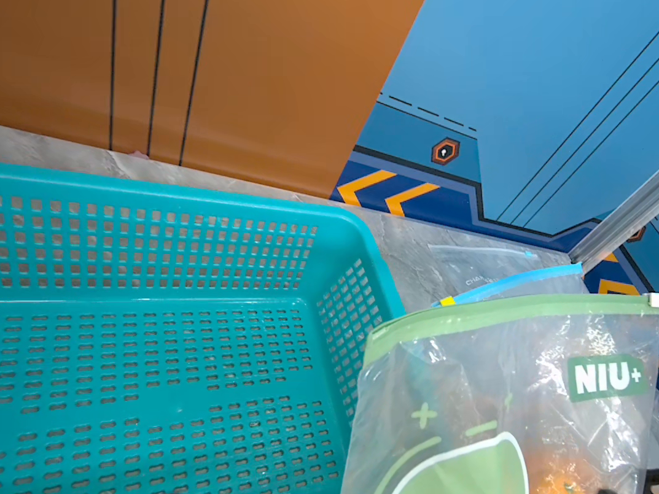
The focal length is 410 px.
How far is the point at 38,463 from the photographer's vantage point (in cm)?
30.1

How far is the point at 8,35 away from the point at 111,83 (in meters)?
0.081

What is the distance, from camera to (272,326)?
1.422 ft

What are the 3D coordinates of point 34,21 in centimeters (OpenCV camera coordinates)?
(-25.9, -18.7, 43.3)

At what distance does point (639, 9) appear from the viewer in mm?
482

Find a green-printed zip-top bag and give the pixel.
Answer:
(486, 429)

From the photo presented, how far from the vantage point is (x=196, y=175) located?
536 millimetres

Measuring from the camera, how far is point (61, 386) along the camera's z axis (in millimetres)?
335

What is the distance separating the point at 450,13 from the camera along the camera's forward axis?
0.463 meters

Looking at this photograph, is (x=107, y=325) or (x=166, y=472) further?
(x=107, y=325)

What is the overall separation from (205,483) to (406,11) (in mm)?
467

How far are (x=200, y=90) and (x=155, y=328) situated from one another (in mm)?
252

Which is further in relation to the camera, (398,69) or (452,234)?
(452,234)

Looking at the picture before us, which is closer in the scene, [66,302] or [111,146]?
[66,302]

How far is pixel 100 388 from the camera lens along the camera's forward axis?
343 mm

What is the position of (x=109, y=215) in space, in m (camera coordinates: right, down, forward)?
(-0.164, -0.020, 0.349)

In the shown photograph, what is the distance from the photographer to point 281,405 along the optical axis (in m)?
0.382

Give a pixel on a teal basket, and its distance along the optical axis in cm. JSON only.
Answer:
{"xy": [69, 351], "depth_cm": 35.3}

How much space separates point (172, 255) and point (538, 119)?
51.9 cm
